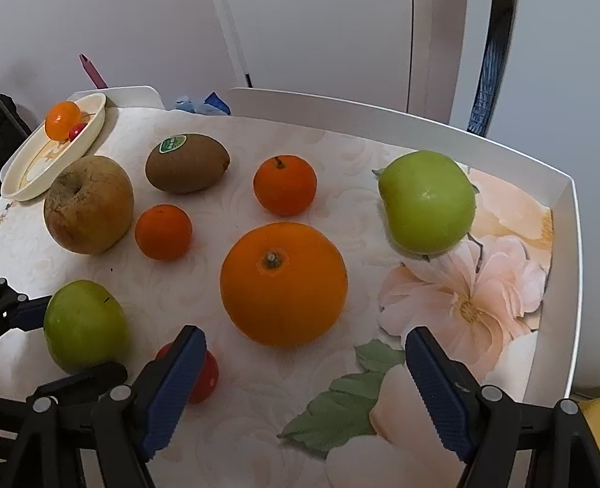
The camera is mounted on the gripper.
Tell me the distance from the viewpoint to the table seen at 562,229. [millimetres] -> About 127 millimetres from the camera.
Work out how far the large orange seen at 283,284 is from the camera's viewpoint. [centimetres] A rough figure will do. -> It's 12 centimetres away.
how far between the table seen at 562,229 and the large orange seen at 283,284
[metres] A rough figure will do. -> ~0.16 metres
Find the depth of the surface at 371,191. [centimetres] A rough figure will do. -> Around 19 centimetres.
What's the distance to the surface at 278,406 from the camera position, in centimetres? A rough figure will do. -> Roughly 13 centimetres from the viewpoint.
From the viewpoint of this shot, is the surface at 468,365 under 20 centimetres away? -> Yes.
